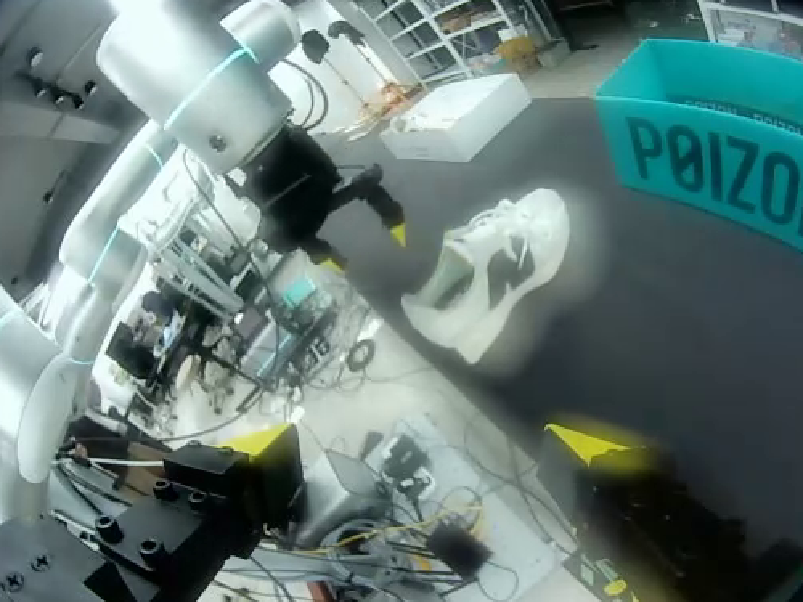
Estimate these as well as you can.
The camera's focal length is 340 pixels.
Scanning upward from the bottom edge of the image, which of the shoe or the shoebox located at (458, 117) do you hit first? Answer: the shoe
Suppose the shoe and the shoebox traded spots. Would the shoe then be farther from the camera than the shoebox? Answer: yes
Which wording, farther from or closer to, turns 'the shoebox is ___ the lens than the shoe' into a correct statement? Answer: farther from
